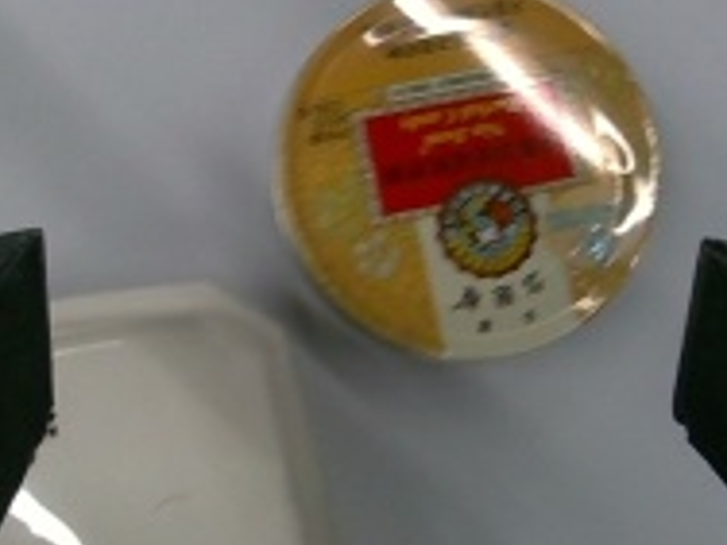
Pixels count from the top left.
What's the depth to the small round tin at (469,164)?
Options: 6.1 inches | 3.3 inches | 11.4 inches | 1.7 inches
6.1 inches
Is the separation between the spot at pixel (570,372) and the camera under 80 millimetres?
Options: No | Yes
No
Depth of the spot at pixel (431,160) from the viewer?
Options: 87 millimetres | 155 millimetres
155 millimetres
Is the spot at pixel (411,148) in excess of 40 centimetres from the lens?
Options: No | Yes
No
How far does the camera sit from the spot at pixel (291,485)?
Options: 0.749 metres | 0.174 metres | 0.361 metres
0.174 metres
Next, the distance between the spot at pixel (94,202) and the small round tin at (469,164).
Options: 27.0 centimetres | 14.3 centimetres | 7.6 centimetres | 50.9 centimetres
7.6 centimetres
